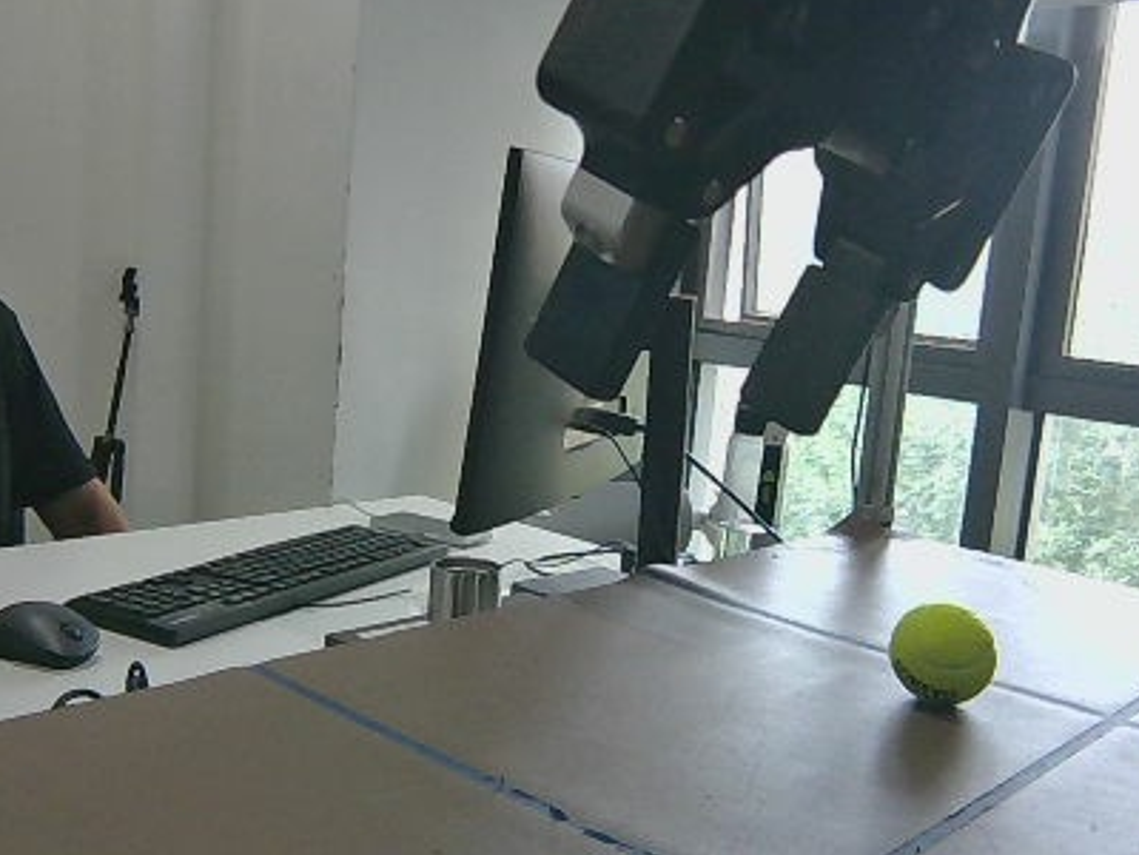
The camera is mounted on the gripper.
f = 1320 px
Q: Not the pixel distance, the real one: how far is the keyboard at (180, 605) from the mouse at (35, 631)?
[a] 4.5 centimetres [b] 15.0 centimetres [c] 8.2 centimetres
A: b
Q: Estimate the camera's range to the keyboard.
[a] 247.3 centimetres [b] 499.0 centimetres [c] 1006.8 centimetres [d] 122.6 centimetres
A: d
Q: Jaw opening for the tennis ball?
[a] 1.5 centimetres [b] 2.5 centimetres [c] 4.0 centimetres [d] 6.5 centimetres
A: d
Q: Distance, the monitor at (528, 463) to the tennis ball at (941, 648)?
[a] 20.7 centimetres [b] 14.3 centimetres [c] 30.0 centimetres [d] 43.4 centimetres
A: d
Q: Can you see whether the monitor at (528, 463) or the tennis ball is farther from the camera?
[a] the monitor [b] the tennis ball
A: a
